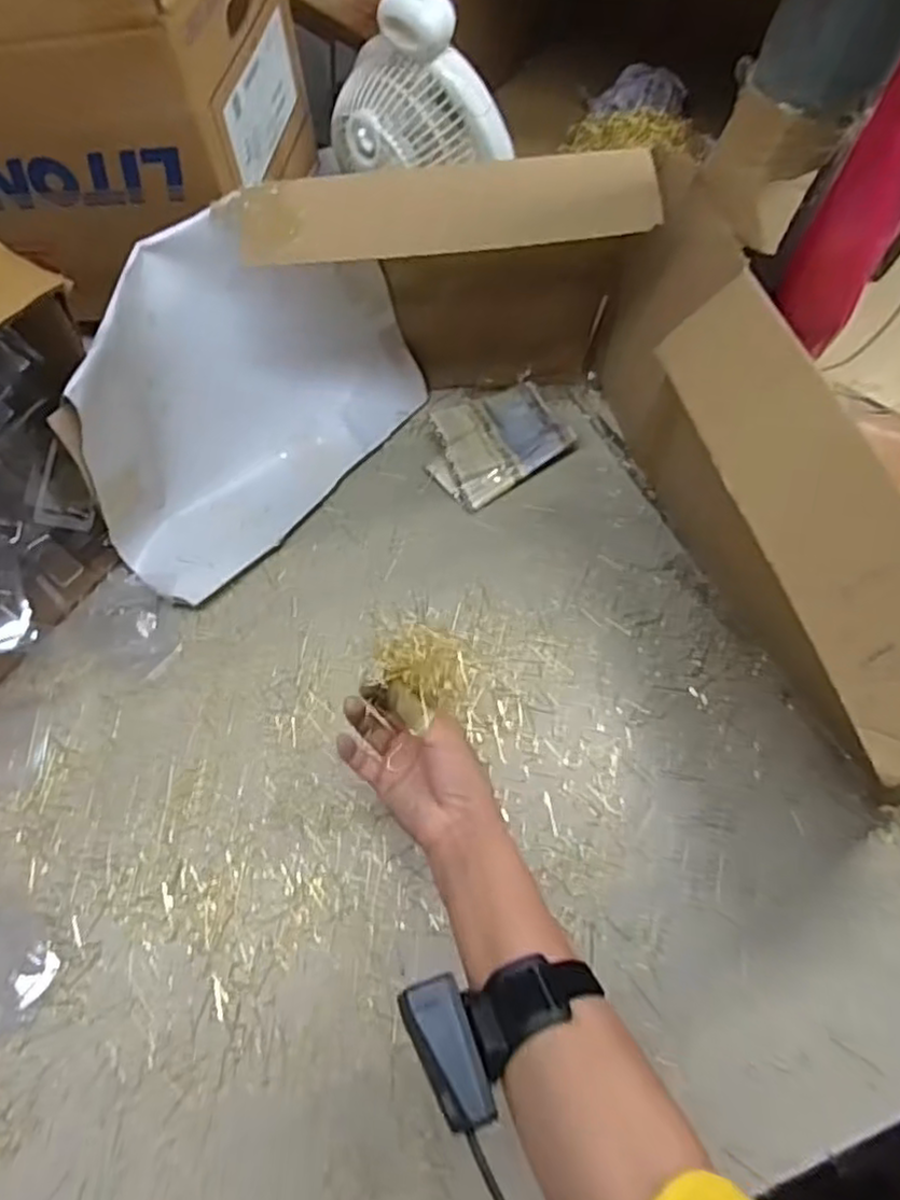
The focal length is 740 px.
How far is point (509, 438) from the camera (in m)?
0.78
